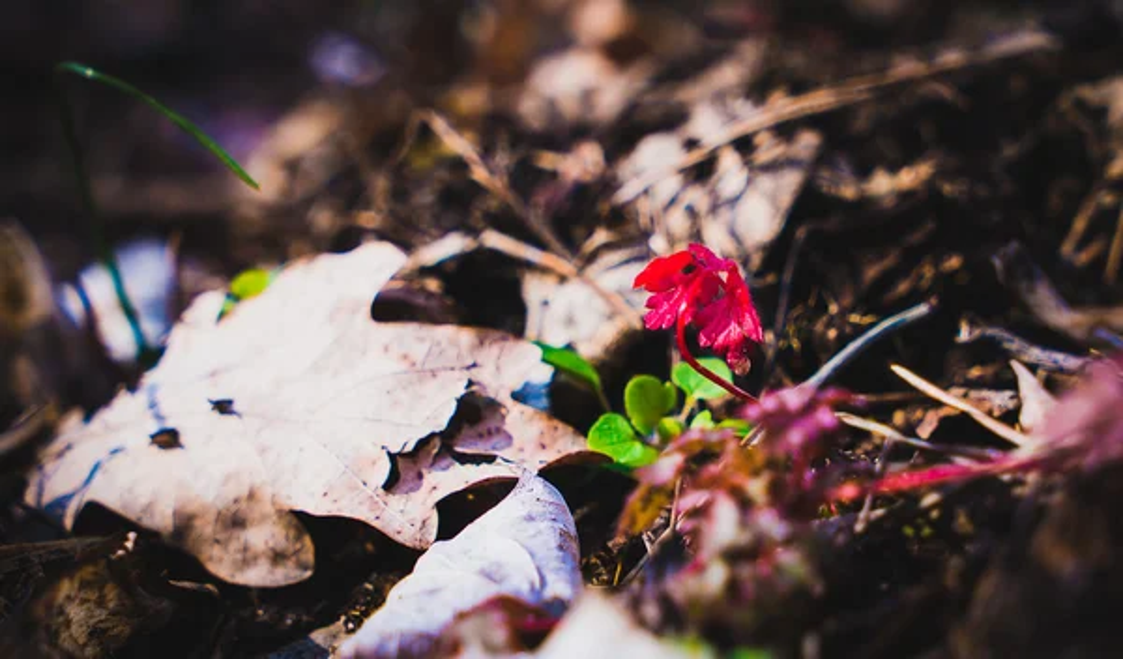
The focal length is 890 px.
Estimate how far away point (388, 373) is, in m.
0.12
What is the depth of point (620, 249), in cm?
14.3
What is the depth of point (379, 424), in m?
0.11
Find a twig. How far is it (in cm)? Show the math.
Pixel: (837, 100)
Edges: (612, 197), (1043, 32)
Apparent span = sqrt((1043 - 612)**2 + (197 - 32)**2) = 462 px
Real span ~ 8.4 cm
Depth = focal length * real span / apparent span = 890 * 8.4 / 462 = 16.2 cm
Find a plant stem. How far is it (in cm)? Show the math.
Pixel: (96, 218)
Edges: (58, 68), (141, 356)
Apparent span = sqrt((141 - 58)**2 + (356 - 68)**2) = 300 px
Real span ~ 5.0 cm
Depth = focal length * real span / apparent span = 890 * 5.0 / 300 = 14.8 cm
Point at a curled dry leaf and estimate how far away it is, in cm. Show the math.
Pixel: (300, 424)
Edges: (30, 480), (547, 371)
Apparent span = sqrt((547 - 30)**2 + (480 - 371)**2) = 528 px
Real span ~ 7.1 cm
Depth = focal length * real span / apparent span = 890 * 7.1 / 528 = 12.0 cm
